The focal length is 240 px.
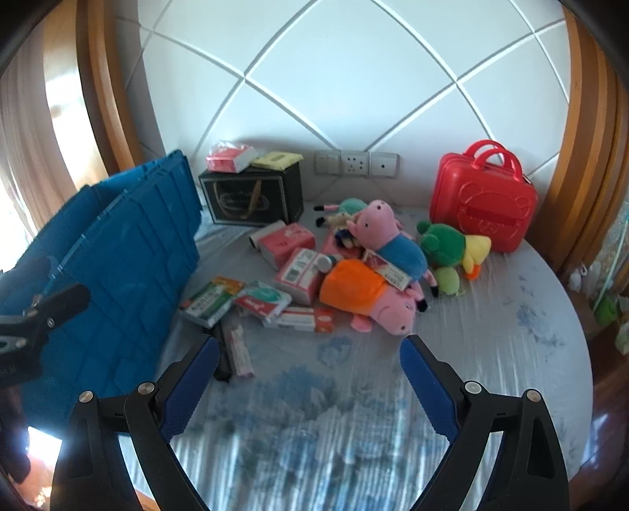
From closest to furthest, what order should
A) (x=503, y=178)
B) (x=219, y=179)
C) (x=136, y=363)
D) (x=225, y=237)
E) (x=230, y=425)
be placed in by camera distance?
(x=136, y=363)
(x=230, y=425)
(x=503, y=178)
(x=219, y=179)
(x=225, y=237)

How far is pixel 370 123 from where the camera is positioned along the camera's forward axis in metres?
0.588

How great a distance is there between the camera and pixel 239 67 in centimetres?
49.6

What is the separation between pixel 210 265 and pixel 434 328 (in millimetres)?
567

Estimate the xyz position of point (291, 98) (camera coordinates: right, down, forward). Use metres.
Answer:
(-0.051, -0.483, 0.563)

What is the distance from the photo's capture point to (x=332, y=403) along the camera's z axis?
0.361 metres

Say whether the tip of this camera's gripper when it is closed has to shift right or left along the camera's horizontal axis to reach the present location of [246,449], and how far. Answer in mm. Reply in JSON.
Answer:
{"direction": "left", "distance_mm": 104}

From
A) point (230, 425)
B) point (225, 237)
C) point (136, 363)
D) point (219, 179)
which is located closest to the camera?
point (136, 363)

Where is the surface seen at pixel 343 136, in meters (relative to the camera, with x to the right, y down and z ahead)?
(0.099, -0.388, 0.631)

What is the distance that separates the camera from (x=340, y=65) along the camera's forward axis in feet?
1.556

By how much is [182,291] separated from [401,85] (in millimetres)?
791

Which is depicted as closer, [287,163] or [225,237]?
[287,163]

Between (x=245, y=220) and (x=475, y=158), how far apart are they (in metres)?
0.673

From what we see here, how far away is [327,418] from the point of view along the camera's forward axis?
343 millimetres

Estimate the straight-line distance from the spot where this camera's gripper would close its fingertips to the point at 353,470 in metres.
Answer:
0.318

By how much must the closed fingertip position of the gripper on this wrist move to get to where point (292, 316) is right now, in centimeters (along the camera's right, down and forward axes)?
(-3.5, 5.6, 33.6)

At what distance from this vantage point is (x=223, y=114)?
2.004ft

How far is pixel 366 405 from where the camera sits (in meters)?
0.353

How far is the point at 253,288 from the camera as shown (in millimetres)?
505

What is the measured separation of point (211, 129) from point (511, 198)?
2.947ft

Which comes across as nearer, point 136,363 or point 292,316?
point 136,363

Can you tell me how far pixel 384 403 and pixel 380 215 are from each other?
0.342 meters

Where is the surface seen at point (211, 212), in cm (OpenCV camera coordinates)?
(-31.5, -18.2, 71.8)

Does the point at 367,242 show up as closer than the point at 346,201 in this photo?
Yes

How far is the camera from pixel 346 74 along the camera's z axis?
49.1 centimetres

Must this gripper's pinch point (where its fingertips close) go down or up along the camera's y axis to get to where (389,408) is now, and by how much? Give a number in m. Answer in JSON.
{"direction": "down", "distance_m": 0.198}

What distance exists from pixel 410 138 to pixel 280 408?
74.5 cm
